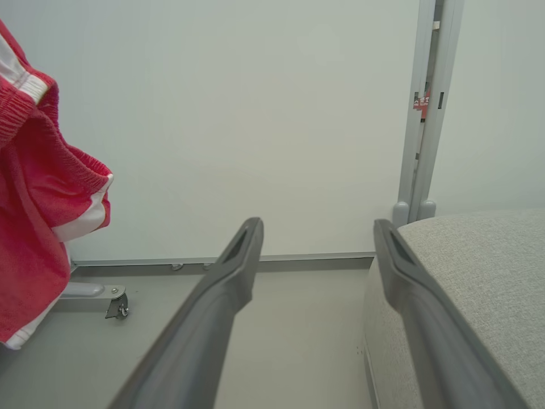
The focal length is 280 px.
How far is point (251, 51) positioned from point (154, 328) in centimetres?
70.1

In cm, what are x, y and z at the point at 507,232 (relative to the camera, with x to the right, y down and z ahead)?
(31.9, 3.6, 34.0)

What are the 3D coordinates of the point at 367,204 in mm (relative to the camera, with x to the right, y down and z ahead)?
(237, -2, 684)

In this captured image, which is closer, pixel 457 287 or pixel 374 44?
pixel 457 287

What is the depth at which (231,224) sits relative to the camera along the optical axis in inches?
29.79

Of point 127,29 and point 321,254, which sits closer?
point 127,29

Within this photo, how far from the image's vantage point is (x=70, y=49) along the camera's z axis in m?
0.630

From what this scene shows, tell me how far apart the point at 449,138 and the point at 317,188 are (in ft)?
1.045

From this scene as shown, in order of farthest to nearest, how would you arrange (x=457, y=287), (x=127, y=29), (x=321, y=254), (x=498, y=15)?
(x=321, y=254), (x=127, y=29), (x=498, y=15), (x=457, y=287)

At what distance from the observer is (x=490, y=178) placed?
59.9 cm

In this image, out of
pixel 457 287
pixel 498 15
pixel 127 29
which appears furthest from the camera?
pixel 127 29

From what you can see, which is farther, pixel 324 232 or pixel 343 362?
pixel 324 232

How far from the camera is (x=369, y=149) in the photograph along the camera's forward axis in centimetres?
63.7

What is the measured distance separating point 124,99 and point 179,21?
0.202 meters

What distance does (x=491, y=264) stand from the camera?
295 millimetres

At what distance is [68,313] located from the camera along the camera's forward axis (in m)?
0.853

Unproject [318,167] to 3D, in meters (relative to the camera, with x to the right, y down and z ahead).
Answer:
(0.109, -0.088, 0.670)

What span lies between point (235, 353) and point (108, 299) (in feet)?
1.282

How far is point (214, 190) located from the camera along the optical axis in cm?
72.5

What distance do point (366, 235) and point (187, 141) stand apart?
0.493 metres

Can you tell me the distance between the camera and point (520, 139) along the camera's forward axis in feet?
1.838

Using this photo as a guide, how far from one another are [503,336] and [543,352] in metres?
0.031

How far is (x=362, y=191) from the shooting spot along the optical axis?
0.674m
